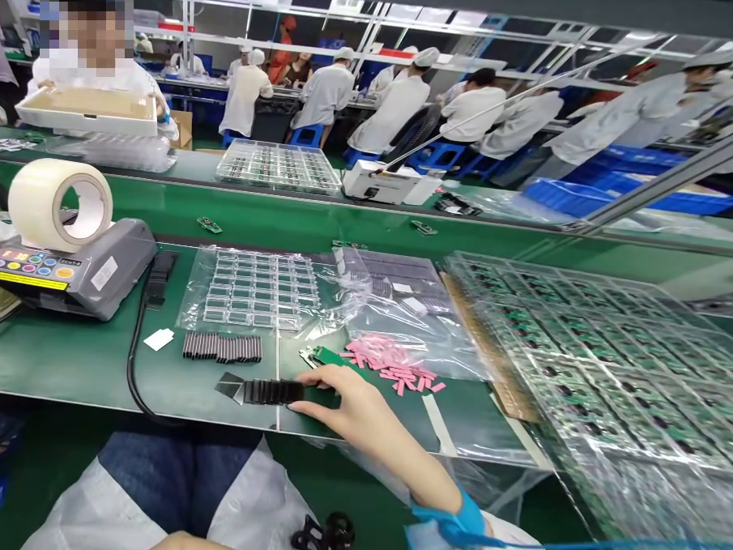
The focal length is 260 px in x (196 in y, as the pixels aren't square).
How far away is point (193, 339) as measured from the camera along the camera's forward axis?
0.891ft

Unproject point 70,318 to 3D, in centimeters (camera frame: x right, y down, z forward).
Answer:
(-36.2, 8.3, 20.8)

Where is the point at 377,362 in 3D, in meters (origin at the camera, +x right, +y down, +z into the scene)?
(0.012, 0.157, 0.408)

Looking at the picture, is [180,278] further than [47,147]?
No

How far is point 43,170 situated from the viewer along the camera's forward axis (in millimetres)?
113

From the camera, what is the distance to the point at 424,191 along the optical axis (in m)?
0.917

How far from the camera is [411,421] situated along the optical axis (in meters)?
0.376

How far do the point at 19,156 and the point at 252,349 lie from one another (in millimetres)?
983

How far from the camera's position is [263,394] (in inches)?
11.42

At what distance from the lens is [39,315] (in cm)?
18.6

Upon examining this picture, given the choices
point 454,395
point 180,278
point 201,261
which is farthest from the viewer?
point 454,395

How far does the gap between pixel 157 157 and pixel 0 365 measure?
0.776 m

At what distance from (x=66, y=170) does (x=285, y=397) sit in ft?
1.280

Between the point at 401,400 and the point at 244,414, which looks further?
the point at 401,400

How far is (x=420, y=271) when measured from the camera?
0.587m

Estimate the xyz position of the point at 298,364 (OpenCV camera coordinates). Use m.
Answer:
(-0.079, 0.157, 0.343)

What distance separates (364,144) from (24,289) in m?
3.738

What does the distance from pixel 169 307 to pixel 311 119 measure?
11.796 feet

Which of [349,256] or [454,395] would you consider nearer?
[454,395]

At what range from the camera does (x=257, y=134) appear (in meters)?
2.723

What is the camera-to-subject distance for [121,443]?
0.933 feet

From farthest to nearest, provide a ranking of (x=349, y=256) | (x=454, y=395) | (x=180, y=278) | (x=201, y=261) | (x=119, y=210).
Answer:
1. (x=119, y=210)
2. (x=349, y=256)
3. (x=454, y=395)
4. (x=201, y=261)
5. (x=180, y=278)

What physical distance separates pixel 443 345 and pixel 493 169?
496.4cm
